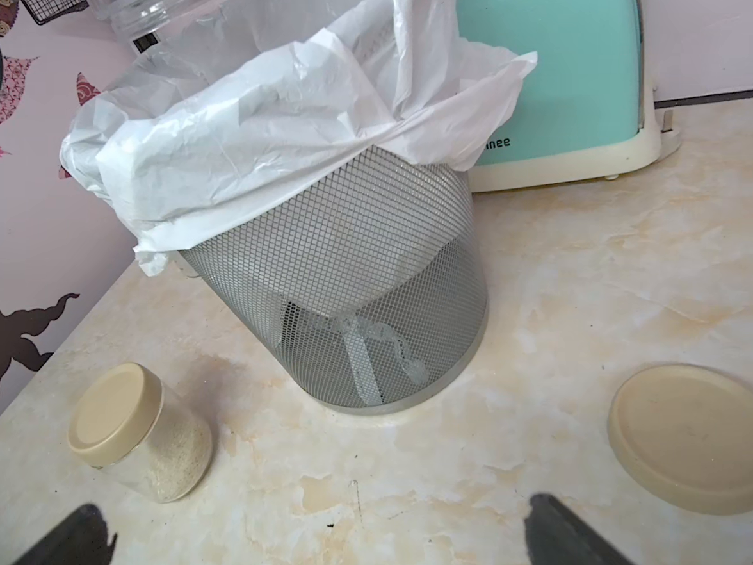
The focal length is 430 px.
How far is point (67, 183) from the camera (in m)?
0.754
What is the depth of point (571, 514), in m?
0.084
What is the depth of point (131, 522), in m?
0.427
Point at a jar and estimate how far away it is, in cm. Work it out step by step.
Position in the image: (137, 434)
Opposite edges: (82, 395), (205, 469)
Size in pixels = √((205 - 82)² + (469 - 395)²) = 144 px
Real size ≈ 13.0 cm
Distance = focal length · real size / size in pixels = 430 · 13.0 / 144 = 38.8 cm
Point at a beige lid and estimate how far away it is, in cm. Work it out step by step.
Position in the image: (697, 442)
Opposite edges: (673, 503), (720, 375)
Size in pixels = √((720 - 673)² + (503 - 375)²) = 136 px
Real size ≈ 8.6 cm
Distance = focal length · real size / size in pixels = 430 · 8.6 / 136 = 27.2 cm
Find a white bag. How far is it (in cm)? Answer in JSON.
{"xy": [330, 63], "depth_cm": 17.9}
